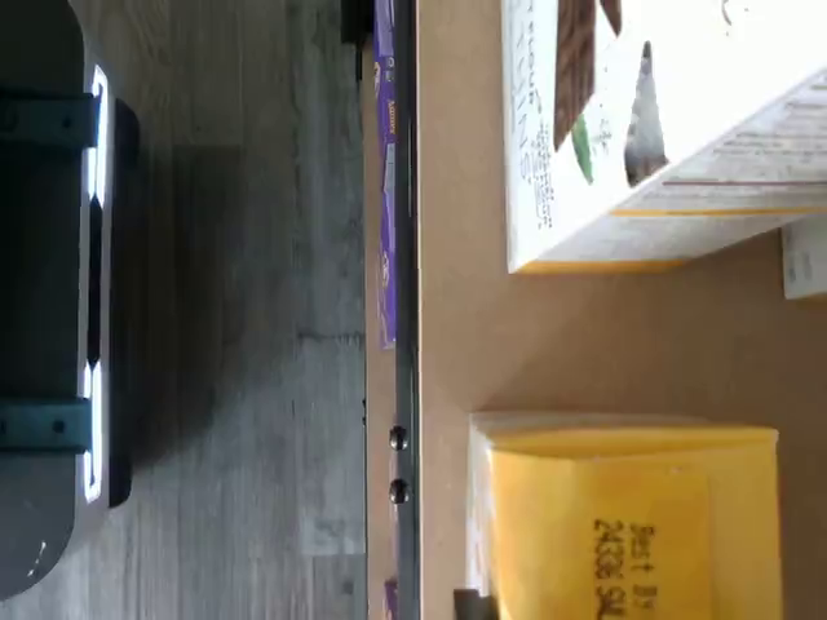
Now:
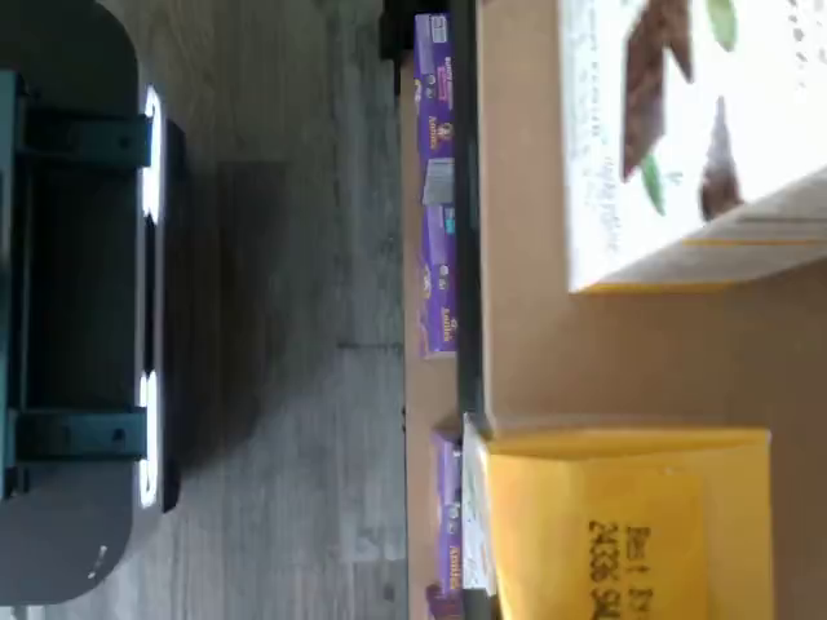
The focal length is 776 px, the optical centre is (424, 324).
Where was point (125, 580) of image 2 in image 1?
[76, 577]
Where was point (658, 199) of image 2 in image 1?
[587, 166]
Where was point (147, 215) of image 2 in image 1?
[93, 196]
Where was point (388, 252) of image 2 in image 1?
[349, 240]
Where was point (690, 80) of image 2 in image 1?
[618, 31]
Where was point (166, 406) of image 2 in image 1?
[111, 396]
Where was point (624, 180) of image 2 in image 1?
[556, 148]
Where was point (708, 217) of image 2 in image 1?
[635, 182]
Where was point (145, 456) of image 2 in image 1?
[88, 449]
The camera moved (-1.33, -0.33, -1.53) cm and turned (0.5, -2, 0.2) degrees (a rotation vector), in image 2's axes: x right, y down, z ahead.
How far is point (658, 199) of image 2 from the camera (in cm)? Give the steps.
Same point in image 1: (587, 166)
Lens distortion: small
Without the rotation = (587, 166) rotated by (-0.5, 2, -0.2) degrees = (615, 171)
Disparity in x = 615 - 658 = -43 px
Pixels from centre = 615 - 424 = 191 px
Depth = (focal length * move right - pixels from centre * move ahead) / disparity = (776 * (-1.33) - 191 * (-1.53)) / (-43) = (-1032.08 - (-292.23)) / (-43) = -739.85 / (-43) = 17.2 cm
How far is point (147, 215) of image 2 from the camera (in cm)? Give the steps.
Same point in image 1: (93, 196)
Lens distortion: small
Without the rotation = (93, 196) rotated by (-0.5, 2, -0.2) degrees = (125, 206)
Disparity in x = 125 - 147 = -22 px
Pixels from centre = 125 - 424 = -299 px
Depth = (focal length * move right - pixels from centre * move ahead) / disparity = (776 * (-1.33) - (-299) * (-1.53)) / (-22) = (-1032.08 - 457.47) / (-22) = -1489.55 / (-22) = 67.7 cm
